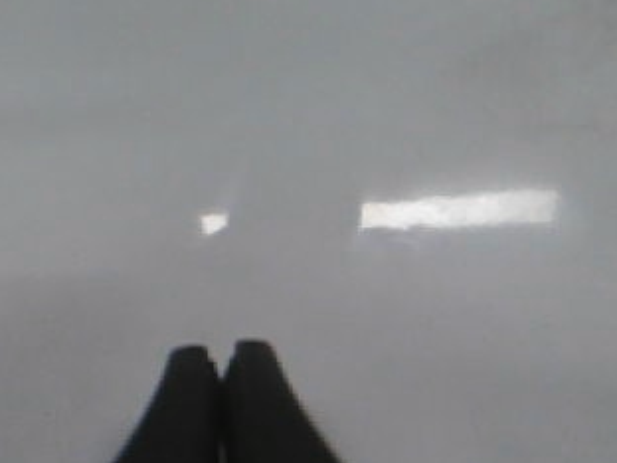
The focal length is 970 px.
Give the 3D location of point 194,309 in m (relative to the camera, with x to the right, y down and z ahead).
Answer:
(-0.021, 0.014, 0.177)

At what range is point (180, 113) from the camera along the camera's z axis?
0.175 meters

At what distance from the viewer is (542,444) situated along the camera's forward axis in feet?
0.605

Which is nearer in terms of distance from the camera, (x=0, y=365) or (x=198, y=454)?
(x=198, y=454)

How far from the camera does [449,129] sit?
7.02 inches

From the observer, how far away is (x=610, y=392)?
0.184 metres

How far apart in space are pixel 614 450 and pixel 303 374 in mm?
57

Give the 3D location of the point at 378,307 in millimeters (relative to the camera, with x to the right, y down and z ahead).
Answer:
(13, 14, 180)

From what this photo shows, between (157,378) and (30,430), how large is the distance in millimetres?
25

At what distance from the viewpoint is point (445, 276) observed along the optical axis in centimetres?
18.0

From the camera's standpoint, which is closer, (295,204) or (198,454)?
(198,454)

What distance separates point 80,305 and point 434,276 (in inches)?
2.54

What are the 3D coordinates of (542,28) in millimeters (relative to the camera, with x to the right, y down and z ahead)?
(43, -37, 179)

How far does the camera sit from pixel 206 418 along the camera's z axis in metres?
0.095

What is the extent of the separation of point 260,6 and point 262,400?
0.097m

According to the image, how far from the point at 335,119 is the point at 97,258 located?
0.050m

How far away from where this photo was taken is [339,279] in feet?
0.587

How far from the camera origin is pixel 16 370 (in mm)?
174

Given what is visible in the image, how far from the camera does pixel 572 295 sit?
182 millimetres
